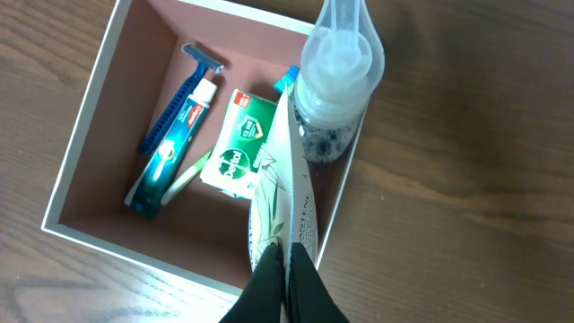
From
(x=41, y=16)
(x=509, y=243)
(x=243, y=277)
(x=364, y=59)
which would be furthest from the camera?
(x=41, y=16)

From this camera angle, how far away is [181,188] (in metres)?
0.281

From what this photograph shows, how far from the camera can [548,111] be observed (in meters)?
0.275

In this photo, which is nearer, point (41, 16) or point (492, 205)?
point (492, 205)

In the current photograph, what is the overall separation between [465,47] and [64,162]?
0.358 m

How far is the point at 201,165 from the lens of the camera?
0.913 feet

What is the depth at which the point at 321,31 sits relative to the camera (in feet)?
0.411

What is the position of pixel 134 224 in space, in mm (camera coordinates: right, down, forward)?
(-134, 58, 260)

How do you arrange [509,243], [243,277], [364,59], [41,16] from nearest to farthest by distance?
[364,59]
[243,277]
[509,243]
[41,16]

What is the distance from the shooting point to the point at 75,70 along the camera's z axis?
11.79 inches

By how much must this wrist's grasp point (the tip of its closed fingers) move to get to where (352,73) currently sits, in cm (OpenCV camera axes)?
(3.1, -7.4, 3.5)

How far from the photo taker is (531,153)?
27.4 cm

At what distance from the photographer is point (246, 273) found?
0.234m

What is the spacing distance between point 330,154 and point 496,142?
0.640 ft

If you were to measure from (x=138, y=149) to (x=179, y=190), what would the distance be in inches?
2.29

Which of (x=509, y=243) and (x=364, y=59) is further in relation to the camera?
(x=509, y=243)

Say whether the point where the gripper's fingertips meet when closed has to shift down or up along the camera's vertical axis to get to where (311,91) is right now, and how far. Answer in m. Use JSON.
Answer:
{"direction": "up", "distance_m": 0.069}

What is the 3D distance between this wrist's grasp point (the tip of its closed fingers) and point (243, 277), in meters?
0.141

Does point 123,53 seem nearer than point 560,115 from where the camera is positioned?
Yes

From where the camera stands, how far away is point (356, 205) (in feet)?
0.917

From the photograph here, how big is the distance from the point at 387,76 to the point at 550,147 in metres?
0.166

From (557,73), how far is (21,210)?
21.57 inches

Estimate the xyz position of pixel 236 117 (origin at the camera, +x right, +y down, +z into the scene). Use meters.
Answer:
(-0.040, -0.035, 0.242)

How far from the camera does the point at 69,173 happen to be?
0.672 ft

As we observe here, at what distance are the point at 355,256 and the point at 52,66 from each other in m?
0.364

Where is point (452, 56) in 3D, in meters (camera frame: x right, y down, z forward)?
(0.164, -0.101, 0.282)

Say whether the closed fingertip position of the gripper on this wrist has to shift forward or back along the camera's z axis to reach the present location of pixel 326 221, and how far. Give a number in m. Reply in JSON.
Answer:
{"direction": "forward", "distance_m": 0.104}
